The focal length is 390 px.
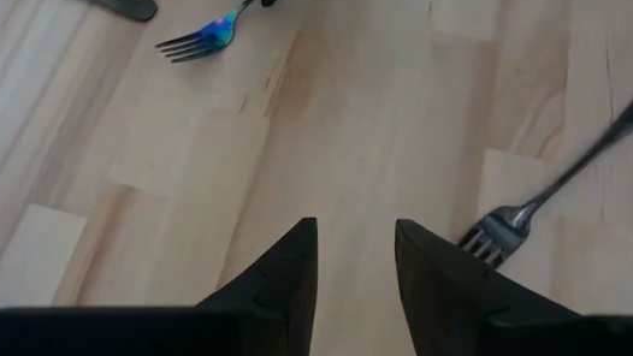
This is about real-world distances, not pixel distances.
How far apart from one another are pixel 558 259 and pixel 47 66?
0.36 m

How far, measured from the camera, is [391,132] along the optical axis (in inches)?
9.96

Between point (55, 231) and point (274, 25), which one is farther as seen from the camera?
point (274, 25)

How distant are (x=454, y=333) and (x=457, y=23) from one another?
258mm

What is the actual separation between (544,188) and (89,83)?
12.32 inches

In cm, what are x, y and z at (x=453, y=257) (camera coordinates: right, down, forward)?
(2.9, 1.7, 8.1)

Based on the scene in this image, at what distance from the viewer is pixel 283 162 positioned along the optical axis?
25.2cm

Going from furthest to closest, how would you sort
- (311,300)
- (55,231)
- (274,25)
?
(274,25) → (55,231) → (311,300)

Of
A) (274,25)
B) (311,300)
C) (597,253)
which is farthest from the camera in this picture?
(274,25)

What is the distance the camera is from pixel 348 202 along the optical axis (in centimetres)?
24.2

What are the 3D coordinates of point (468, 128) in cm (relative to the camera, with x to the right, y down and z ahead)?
(10.0, -3.3, 25.1)

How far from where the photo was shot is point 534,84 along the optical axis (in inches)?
10.11

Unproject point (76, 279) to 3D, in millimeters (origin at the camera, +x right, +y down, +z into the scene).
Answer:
(-144, 61, 238)

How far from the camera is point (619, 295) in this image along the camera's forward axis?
21.7 cm

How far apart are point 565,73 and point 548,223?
0.11 meters

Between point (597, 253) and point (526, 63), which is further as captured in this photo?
point (526, 63)

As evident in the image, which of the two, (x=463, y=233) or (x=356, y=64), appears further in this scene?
(x=356, y=64)

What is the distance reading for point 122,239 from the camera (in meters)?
0.24

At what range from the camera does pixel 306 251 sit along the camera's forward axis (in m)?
0.08

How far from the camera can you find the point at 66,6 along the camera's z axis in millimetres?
297

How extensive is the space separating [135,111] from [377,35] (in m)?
0.18

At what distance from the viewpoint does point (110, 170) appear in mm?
257

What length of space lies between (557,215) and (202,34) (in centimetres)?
26.2
